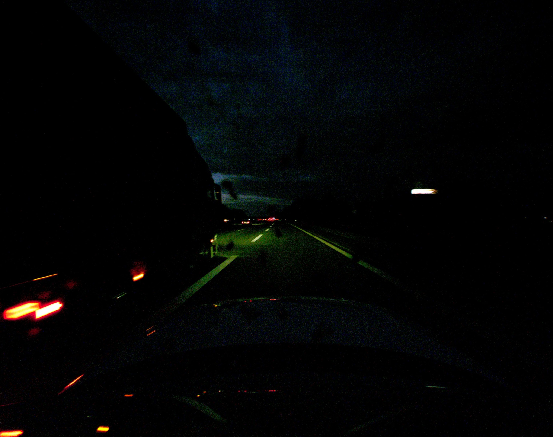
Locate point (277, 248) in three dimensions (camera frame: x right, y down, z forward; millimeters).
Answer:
(-152, 1569, 10435)

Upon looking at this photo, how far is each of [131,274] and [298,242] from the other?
409 inches

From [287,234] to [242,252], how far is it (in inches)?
396

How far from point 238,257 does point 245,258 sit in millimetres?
360

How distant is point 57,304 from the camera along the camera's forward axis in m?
2.37

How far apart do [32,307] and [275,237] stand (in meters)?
15.1

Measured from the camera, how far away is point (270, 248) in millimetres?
10696

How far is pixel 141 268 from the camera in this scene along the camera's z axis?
12.6 ft

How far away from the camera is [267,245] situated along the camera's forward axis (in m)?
12.0

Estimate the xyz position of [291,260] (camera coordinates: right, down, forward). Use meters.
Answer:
(0.40, 1.54, 7.46)

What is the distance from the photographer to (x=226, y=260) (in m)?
7.59

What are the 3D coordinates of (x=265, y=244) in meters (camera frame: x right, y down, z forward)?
(-0.89, 1.60, 12.47)

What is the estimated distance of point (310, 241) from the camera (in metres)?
13.6

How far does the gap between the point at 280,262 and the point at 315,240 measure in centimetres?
717

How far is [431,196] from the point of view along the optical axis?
31789 millimetres

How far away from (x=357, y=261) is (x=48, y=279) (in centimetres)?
715

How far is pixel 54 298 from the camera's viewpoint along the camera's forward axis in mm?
2371

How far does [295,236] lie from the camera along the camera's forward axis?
17.5 meters
